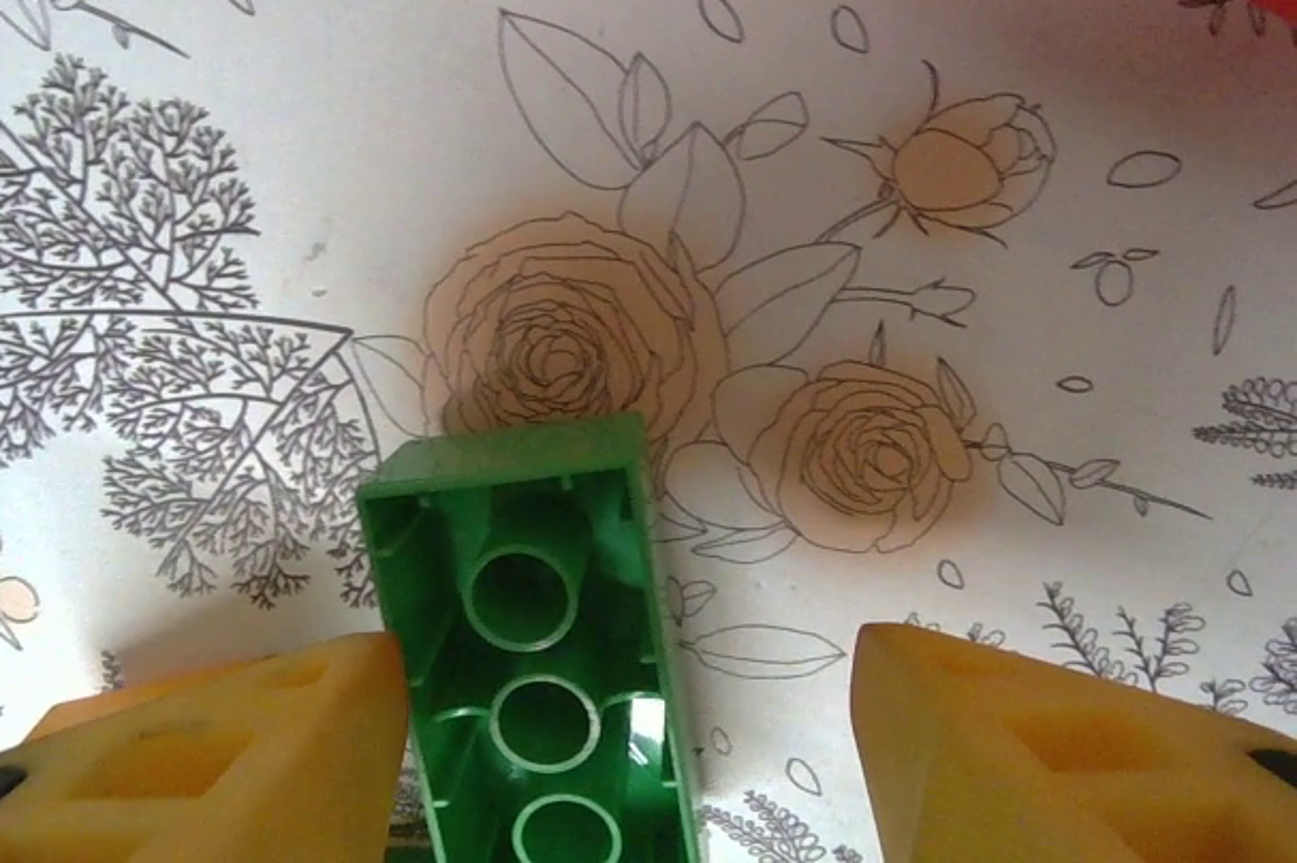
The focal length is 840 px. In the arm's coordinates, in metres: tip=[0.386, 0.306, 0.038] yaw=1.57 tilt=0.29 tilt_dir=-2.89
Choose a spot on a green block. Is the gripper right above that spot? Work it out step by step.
Green block: at (507, 537)
Going straight down, the gripper lands at: (633, 638)
Error right in the picture ≈ -0.014 m
Error up in the picture ≈ 0.014 m
Picture right, in the arm's axes = (cos(yaw), sin(yaw)) = (cos(1.57), sin(1.57)) = (0.001, 1.000)
Picture up, in the arm's axes = (-sin(yaw), cos(yaw)) = (-1.000, 0.001)
Move = error right × picture right + error up × picture up = -0.014 × (0.001, 1.000) + 0.014 × (-1.000, 0.001) = (-0.014, -0.014) m
Goal = tip + move = (0.386, 0.306) + (-0.014, -0.014) = (0.372, 0.292) m
Length of the move = √((-0.014)² + (-0.014)²) = 0.01980 m
Lined up (within 0.02 m)? 0.01980 < 0.02, so yes
